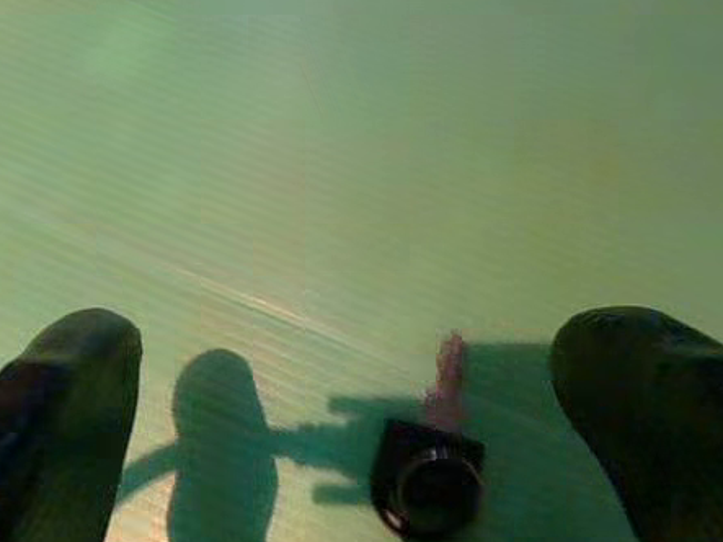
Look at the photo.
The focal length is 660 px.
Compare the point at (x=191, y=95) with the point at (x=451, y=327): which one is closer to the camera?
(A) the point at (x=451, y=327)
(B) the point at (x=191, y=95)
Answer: A
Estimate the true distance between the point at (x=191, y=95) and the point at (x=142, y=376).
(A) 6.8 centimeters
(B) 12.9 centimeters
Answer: A
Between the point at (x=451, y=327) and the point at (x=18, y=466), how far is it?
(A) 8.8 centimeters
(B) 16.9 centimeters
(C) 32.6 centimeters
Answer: A
